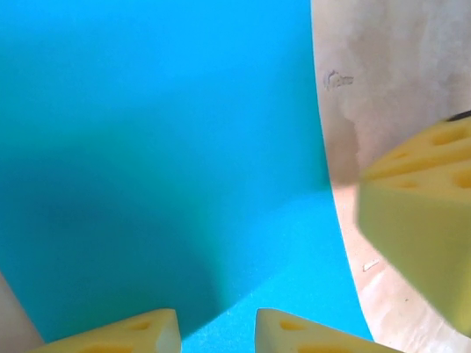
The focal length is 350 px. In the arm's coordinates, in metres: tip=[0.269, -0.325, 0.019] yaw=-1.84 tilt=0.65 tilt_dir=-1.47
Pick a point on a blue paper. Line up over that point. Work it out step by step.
Blue paper: pixel (130, 150)
Where the gripper would land: (203, 315)
Gap right in the picture ≈ -0.018 m
Gap up in the picture ≈ 0.048 m
Picture right, in the arm's axes = (cos(yaw), sin(yaw)) = (cos(-1.84), sin(-1.84)) = (-0.266, -0.964)
Picture up, in the arm's axes = (-sin(yaw), cos(yaw)) = (0.964, -0.266)
Move = gap right × picture right + gap up × picture up = -0.018 × (-0.266, -0.964) + 0.048 × (0.964, -0.266) = (0.051, 0.005) m
New position = tip + move = (0.269, -0.325) + (0.051, 0.005) = (0.320, -0.320) m
Length of the move = √(0.051² + 0.005²) = 0.051 m
Lined up before the move (within 0.02 m)? 0.051 ≥ 0.02, so no
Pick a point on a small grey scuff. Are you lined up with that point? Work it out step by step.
Small grey scuff: pixel (333, 80)
Where the gripper would land: (203, 315)
Gap right in the picture ≈ 0.049 m
Gap up in the picture ≈ 0.066 m
Picture right, in the arm's axes = (cos(yaw), sin(yaw)) = (cos(-1.84), sin(-1.84)) = (-0.266, -0.964)
Picture up, in the arm's axes = (-sin(yaw), cos(yaw)) = (0.964, -0.266)
Move = gap right × picture right + gap up × picture up = 0.049 × (-0.266, -0.964) + 0.066 × (0.964, -0.266) = (0.051, -0.065) m
New position = tip + move = (0.269, -0.325) + (0.051, -0.065) = (0.320, -0.390) m
Length of the move = √(0.051² + (-0.065)²) = 0.083 m
Lined up (within 0.02 m)? 0.083 ≥ 0.02, so no
